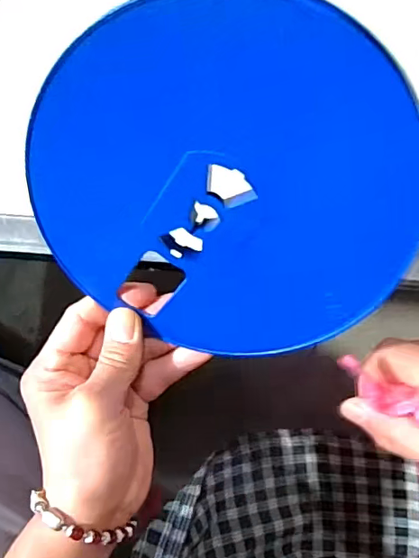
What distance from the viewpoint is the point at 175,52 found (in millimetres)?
207

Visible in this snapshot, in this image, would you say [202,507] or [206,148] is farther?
[202,507]

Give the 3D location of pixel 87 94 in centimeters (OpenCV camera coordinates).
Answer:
(-5.1, -7.4, 21.9)

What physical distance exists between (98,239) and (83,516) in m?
0.15

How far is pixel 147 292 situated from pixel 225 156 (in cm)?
10.1

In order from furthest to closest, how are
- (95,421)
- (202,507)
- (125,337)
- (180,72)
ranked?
(202,507), (125,337), (95,421), (180,72)

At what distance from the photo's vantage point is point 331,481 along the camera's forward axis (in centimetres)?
45.2

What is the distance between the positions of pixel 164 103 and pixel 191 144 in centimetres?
1.9

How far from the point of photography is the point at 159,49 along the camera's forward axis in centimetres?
20.6

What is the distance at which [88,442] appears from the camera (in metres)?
0.26

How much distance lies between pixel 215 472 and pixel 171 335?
18.7 cm

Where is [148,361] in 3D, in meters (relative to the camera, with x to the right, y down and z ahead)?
(-0.038, 0.051, 0.308)

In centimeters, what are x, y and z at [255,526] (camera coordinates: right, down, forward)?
(4.0, 21.8, 43.7)

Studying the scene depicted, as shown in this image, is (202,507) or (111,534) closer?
(111,534)

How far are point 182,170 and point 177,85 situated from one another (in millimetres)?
33

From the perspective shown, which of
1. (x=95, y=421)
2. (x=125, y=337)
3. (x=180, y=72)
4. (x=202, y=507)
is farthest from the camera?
(x=202, y=507)

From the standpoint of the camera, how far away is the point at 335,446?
0.44 m

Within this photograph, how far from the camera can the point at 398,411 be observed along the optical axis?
0.983 feet

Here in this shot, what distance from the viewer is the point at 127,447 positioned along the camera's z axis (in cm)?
27.8

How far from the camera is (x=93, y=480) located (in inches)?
10.00

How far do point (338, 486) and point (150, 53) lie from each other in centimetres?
38.4

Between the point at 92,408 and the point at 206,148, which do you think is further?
the point at 92,408

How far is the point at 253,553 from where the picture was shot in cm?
43.4
